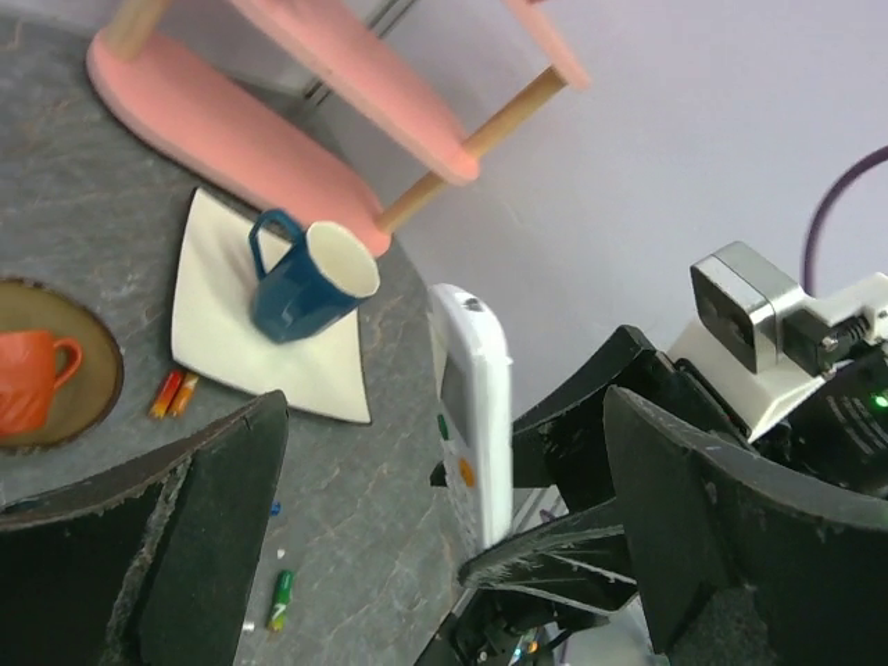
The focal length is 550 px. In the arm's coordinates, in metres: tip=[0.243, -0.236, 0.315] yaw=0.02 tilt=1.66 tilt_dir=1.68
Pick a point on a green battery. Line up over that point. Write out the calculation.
Green battery: at (285, 579)
Where the gripper would land: below the image
Gap right in the image ~ 0.132 m
Gap up in the image ~ 0.086 m
Image right, in the arm's axes = (cos(yaw), sin(yaw)) = (cos(0.02), sin(0.02)) = (1.000, 0.020)
Image up, in the arm's axes = (-sin(yaw), cos(yaw)) = (-0.020, 1.000)
Move = gap right * image right + gap up * image up = 0.132 * (1.000, 0.020) + 0.086 * (-0.020, 1.000) = (0.130, 0.089) m
Target = tip + move = (0.243, -0.236) + (0.130, 0.089) = (0.373, -0.147) m
Distance to move = sqrt(0.130**2 + 0.089**2) = 0.158 m
Lined up before moving (within 0.02 m)? 0.158 >= 0.02, so no
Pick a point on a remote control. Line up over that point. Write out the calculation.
Remote control: at (469, 353)
Where the gripper would land: below the image
Gap right in the image ~ 0.010 m
Gap up in the image ~ 0.028 m
Image right, in the arm's axes = (cos(yaw), sin(yaw)) = (cos(0.02), sin(0.02)) = (1.000, 0.020)
Image up, in the arm's axes = (-sin(yaw), cos(yaw)) = (-0.020, 1.000)
Move = gap right * image right + gap up * image up = 0.010 * (1.000, 0.020) + 0.028 * (-0.020, 1.000) = (0.009, 0.028) m
Target = tip + move = (0.243, -0.236) + (0.009, 0.028) = (0.252, -0.208) m
Distance to move = sqrt(0.009**2 + 0.028**2) = 0.029 m
Lined up before moving (within 0.02 m)? 0.029 >= 0.02, so no
